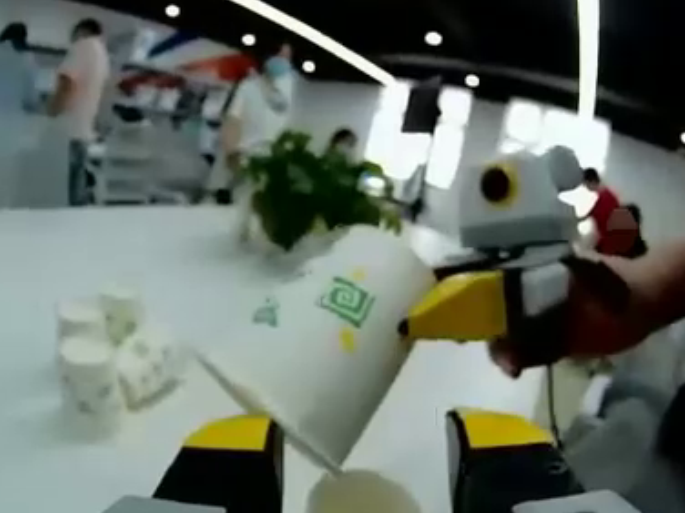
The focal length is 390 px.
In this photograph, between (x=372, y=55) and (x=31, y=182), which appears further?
(x=372, y=55)

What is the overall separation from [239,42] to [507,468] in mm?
6077

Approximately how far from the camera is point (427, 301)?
0.145m

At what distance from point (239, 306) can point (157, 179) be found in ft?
6.929

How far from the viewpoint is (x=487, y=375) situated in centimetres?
58.7

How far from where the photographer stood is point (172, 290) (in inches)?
25.18

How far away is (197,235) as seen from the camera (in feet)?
3.281

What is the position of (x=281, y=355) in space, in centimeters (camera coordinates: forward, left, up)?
(11.8, 1.9, -3.1)

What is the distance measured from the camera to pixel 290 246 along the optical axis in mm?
869

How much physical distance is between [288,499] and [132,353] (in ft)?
0.689

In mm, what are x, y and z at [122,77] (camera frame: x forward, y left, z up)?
(4066, 2888, 2309)

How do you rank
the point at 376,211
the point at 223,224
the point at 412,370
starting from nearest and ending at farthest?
1. the point at 412,370
2. the point at 376,211
3. the point at 223,224

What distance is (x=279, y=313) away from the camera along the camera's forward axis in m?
0.128

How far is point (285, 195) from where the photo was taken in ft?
2.674

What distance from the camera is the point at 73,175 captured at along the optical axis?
2.008m

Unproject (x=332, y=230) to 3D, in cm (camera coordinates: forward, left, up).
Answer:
(88.6, 2.3, 6.0)

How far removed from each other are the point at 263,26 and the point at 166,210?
4926mm

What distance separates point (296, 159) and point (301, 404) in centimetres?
75.0

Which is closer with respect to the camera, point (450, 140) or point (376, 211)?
point (376, 211)

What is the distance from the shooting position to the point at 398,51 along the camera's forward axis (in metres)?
4.750

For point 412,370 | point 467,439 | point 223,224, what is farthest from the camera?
point 223,224

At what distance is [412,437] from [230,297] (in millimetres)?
413

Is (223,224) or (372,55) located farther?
(372,55)
